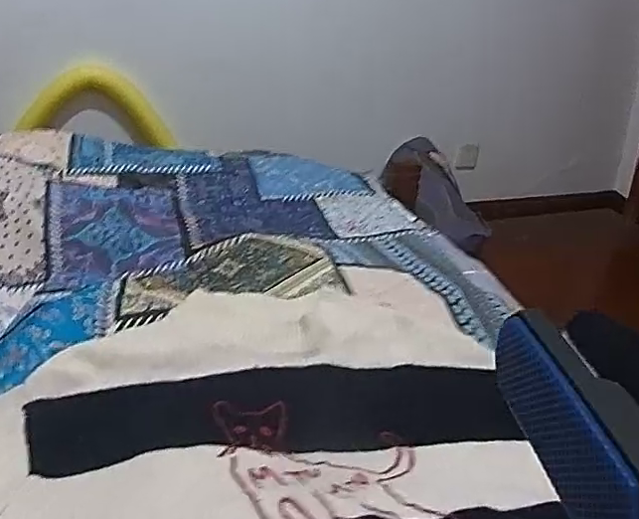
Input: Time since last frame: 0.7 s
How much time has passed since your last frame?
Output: 0.7 s
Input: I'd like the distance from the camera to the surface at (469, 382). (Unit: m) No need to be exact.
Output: 0.53
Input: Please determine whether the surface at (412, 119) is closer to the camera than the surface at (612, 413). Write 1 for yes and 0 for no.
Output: 0
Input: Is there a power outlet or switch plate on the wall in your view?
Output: Yes, there is a small plate on the wall.
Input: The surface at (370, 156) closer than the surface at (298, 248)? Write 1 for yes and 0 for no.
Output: 0
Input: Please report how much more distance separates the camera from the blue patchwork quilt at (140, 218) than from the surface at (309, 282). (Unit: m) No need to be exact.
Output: 0.21
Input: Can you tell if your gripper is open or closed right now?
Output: No, too little of the gripper is in view to tell whether it is open or closed.
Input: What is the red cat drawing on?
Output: The cream and black striped fabric.
